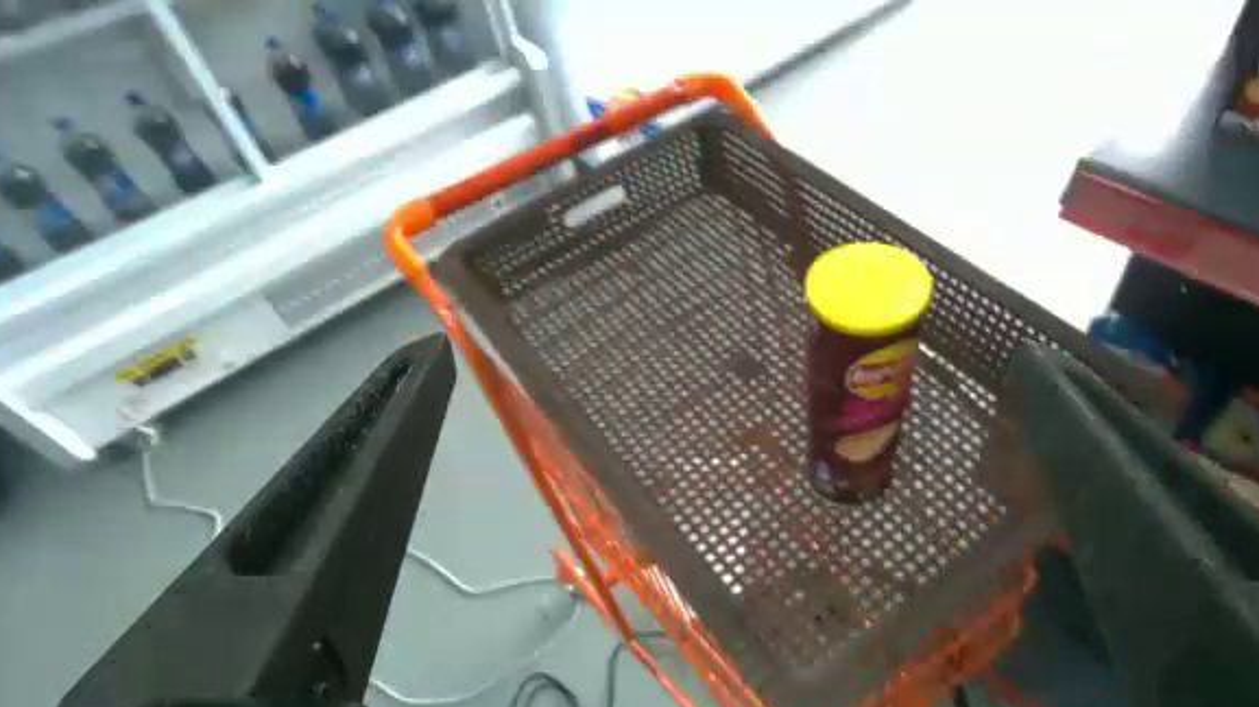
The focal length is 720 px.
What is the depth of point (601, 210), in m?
0.730
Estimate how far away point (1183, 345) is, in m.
0.769
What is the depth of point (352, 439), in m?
0.099
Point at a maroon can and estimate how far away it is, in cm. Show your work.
Position in the image: (865, 280)
Edge pixels: (808, 372), (910, 372)
Apparent size = 910 - 808 = 102 px
Physical size ≈ 6.1 cm
Distance = focal length · physical size / apparent size = 720 · 6.1 / 102 = 43.1 cm
